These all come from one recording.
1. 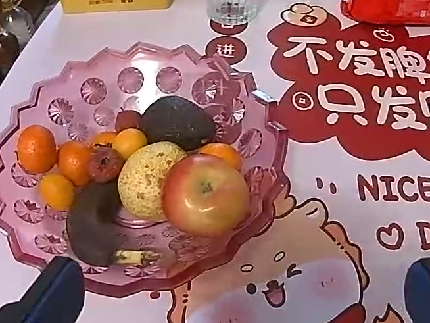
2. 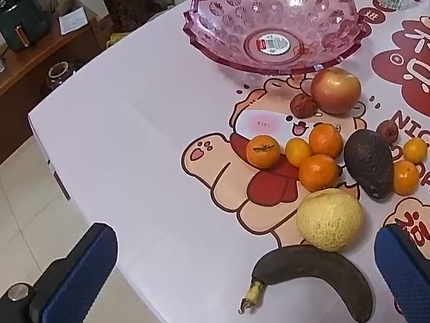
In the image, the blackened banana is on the right.
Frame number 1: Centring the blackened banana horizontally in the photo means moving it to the right.
